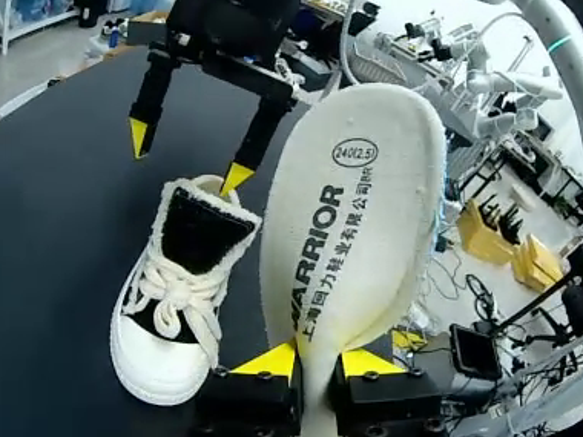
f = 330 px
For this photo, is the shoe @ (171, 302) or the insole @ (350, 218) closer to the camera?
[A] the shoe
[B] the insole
B
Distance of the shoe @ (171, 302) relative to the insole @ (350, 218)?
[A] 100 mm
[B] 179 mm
B
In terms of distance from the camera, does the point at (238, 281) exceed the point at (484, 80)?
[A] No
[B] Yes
A
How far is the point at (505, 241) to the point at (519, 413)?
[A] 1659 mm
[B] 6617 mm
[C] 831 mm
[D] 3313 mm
A
